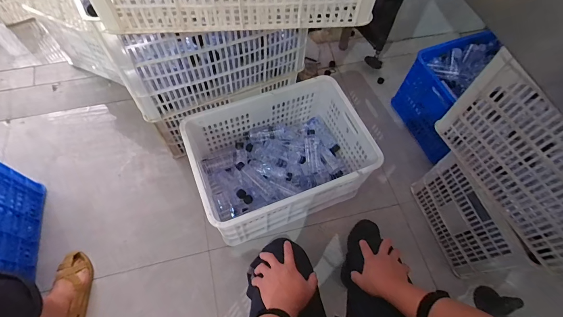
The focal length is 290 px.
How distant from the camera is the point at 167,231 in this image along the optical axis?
114.4 cm

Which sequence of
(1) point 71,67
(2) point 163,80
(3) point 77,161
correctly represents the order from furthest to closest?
(1) point 71,67 > (3) point 77,161 > (2) point 163,80

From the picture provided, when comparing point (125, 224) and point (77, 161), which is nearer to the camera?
point (125, 224)

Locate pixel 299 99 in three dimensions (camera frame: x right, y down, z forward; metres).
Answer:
(0.072, -0.242, 1.200)

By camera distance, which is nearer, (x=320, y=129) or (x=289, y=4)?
(x=289, y=4)

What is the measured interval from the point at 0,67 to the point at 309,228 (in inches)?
67.21

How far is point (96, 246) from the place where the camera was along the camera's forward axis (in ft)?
3.649

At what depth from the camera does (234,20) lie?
61.5 cm

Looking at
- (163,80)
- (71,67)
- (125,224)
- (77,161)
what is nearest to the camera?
(163,80)

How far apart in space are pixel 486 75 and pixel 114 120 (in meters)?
1.525

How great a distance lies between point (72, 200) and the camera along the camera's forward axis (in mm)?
1211

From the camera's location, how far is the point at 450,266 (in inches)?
45.70

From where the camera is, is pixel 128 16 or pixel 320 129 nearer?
pixel 128 16

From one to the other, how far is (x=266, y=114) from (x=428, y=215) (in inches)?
31.45

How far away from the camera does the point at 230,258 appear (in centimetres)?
110.9

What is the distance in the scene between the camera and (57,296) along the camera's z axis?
0.955 metres

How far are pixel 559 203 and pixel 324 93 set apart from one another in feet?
2.572

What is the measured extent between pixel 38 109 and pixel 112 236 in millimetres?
783

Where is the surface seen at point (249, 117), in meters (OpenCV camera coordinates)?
(-0.127, -0.166, 1.165)

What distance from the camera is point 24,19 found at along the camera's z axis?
62.07 inches

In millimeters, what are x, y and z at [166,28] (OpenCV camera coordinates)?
(-244, -278, 619)

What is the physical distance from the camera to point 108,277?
41.58 inches

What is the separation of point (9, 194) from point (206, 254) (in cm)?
72.6
